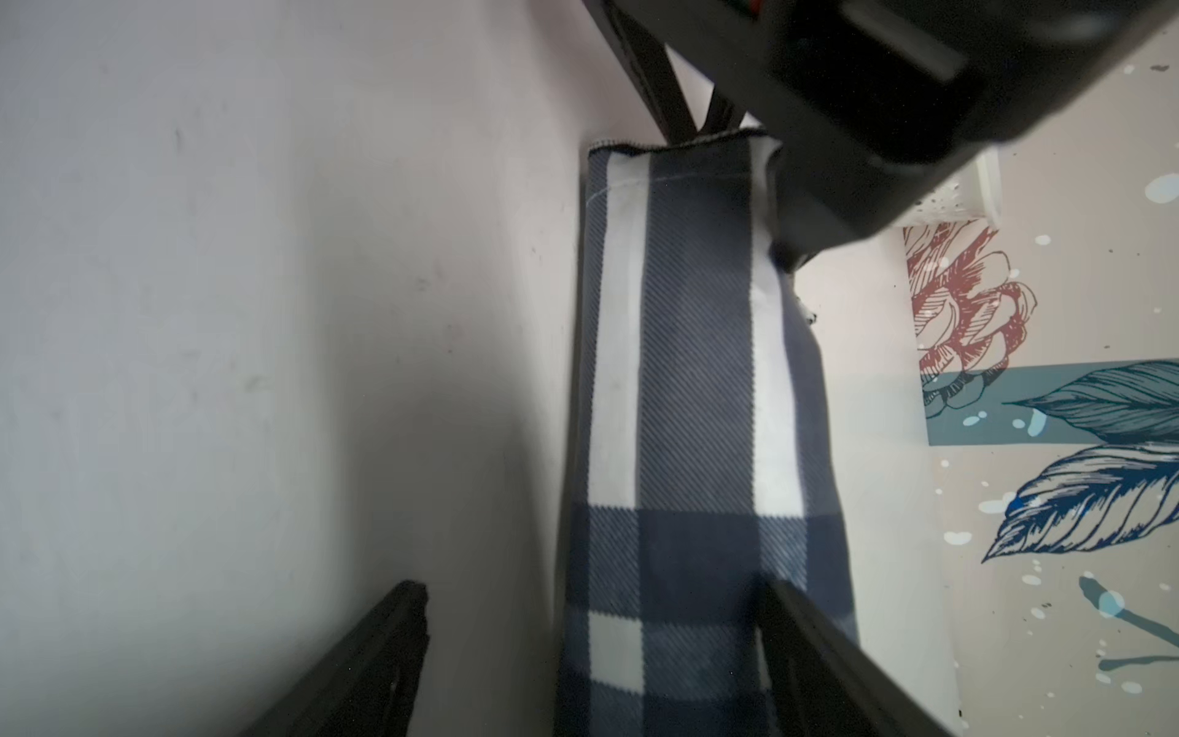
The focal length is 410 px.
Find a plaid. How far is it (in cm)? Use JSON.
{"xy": [706, 502], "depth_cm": 9.6}
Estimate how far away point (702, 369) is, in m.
0.104
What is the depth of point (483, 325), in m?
0.113
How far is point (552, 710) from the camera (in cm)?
12.2
